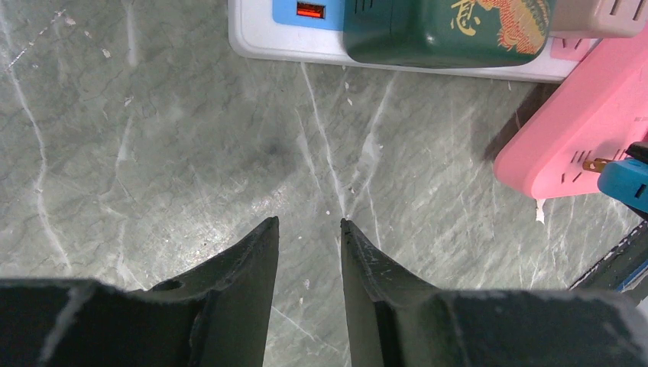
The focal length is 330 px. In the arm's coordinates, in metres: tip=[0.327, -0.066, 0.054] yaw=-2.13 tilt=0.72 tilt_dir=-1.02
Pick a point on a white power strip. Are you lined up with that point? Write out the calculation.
White power strip: at (268, 40)
Where the gripper would land if lowered vertically: (284, 196)
Error right in the picture ≈ -0.014 m
Error up in the picture ≈ 0.079 m
Picture right, in the arm's axes = (cos(yaw), sin(yaw)) = (cos(-2.13), sin(-2.13)) = (-0.531, -0.848)
Picture up, in the arm's axes = (-sin(yaw), cos(yaw)) = (0.848, -0.531)
Move = error right × picture right + error up × picture up = -0.014 × (-0.531, -0.848) + 0.079 × (0.848, -0.531) = (0.074, -0.030) m
Goal = tip + move = (0.327, -0.066) + (0.074, -0.030) = (0.401, -0.096) m
Distance to move = √(0.074² + (-0.030)²) = 0.080 m
Lined up (within 0.02 m)? 0.080 ≥ 0.02, so no
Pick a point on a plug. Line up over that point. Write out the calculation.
Plug: at (586, 18)
Where the gripper would land if lowered vertically: (284, 196)
Error right in the picture ≈ 0.114 m
Error up in the picture ≈ 0.090 m
Picture right, in the arm's axes = (cos(yaw), sin(yaw)) = (cos(-2.13), sin(-2.13)) = (-0.531, -0.848)
Picture up, in the arm's axes = (-sin(yaw), cos(yaw)) = (0.848, -0.531)
Move = error right × picture right + error up × picture up = 0.114 × (-0.531, -0.848) + 0.090 × (0.848, -0.531) = (0.016, -0.144) m
Goal = tip + move = (0.327, -0.066) + (0.016, -0.144) = (0.343, -0.210) m
Distance to move = √(0.016² + (-0.144)²) = 0.145 m
Already lined up (within 0.02 m)? 0.145 ≥ 0.02, so no
